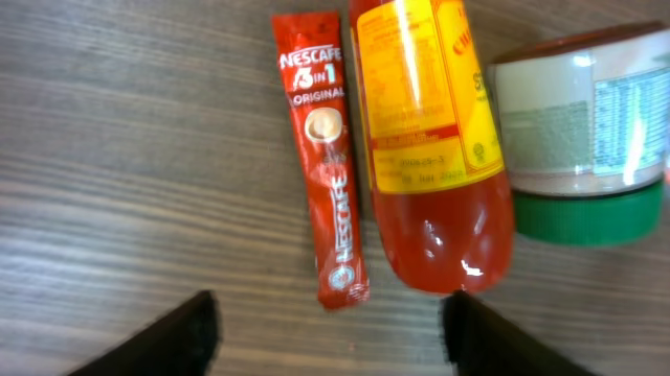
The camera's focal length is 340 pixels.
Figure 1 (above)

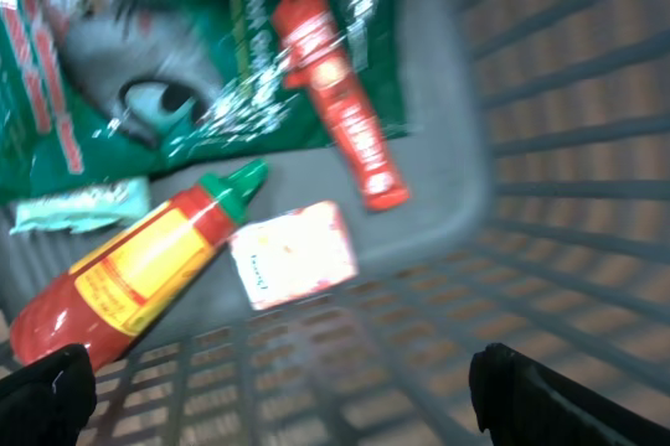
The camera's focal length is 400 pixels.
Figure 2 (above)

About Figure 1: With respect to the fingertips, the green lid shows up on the right side of the frame.
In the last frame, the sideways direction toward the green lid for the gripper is left.
